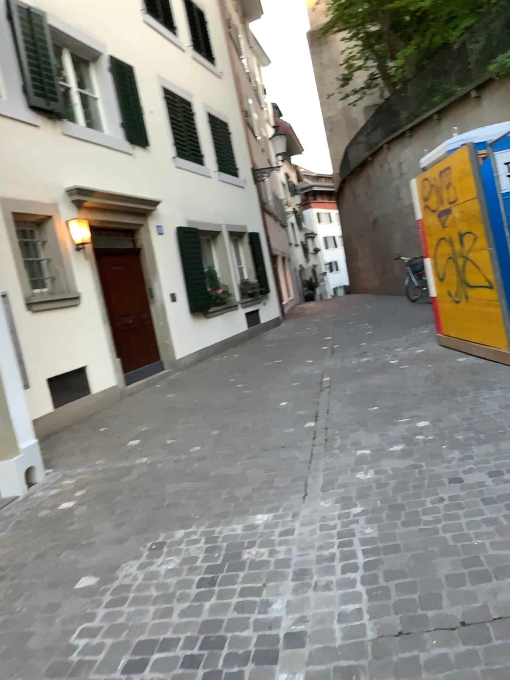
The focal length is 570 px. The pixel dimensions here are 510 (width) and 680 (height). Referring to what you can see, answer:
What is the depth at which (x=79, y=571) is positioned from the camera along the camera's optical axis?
2.97m

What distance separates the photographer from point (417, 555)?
2477mm

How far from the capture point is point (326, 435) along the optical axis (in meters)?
4.52

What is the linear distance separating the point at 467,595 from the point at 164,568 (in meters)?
1.44

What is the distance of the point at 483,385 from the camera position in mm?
4918

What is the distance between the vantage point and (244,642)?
7.09ft

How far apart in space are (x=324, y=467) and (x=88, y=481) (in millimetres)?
1868

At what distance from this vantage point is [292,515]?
3.17m

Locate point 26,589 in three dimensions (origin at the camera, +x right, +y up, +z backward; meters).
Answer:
(-1.15, -1.30, -2.88)

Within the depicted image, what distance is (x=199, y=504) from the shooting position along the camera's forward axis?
3580mm

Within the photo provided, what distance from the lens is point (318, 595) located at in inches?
93.0

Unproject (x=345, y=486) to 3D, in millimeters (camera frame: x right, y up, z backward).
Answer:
(552, -924, -3424)

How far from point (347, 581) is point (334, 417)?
8.59ft

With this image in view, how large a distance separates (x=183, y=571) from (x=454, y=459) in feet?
5.63

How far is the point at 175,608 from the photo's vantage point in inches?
97.3

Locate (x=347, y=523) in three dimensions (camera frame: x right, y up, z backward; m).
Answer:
(0.49, -0.98, -2.93)
